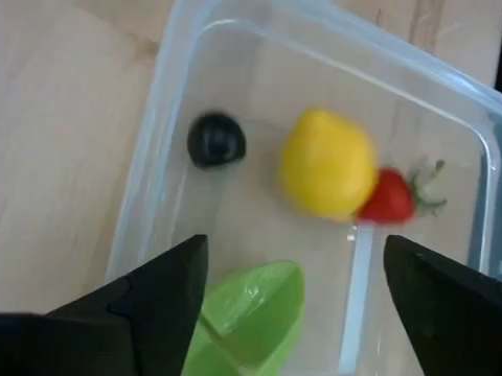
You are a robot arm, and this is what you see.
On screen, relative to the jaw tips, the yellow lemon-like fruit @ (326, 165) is higher.
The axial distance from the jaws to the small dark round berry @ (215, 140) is 1.8 in.
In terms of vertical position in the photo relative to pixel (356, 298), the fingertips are further up.
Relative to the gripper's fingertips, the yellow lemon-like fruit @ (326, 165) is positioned 0.7 in to the right, 0.6 in up and 1.7 in forward.
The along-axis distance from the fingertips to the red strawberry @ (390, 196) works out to 2.7 in.
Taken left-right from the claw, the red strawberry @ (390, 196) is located 2.3 in to the right.
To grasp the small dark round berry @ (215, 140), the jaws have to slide left.
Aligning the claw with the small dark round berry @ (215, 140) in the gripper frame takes 1.1 in to the left and 1.0 in up.
